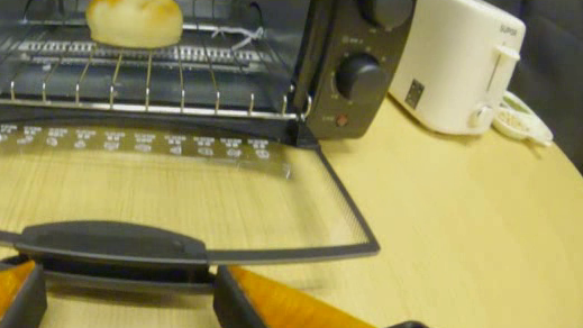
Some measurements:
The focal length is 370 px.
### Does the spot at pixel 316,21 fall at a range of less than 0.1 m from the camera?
No.

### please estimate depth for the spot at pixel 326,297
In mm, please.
199 mm.

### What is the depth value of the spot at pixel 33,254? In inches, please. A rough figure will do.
5 in.

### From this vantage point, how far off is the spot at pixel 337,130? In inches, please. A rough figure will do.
12 in.

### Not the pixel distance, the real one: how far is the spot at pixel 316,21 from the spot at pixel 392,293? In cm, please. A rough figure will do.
20 cm.

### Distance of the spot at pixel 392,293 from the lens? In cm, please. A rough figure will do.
21 cm.

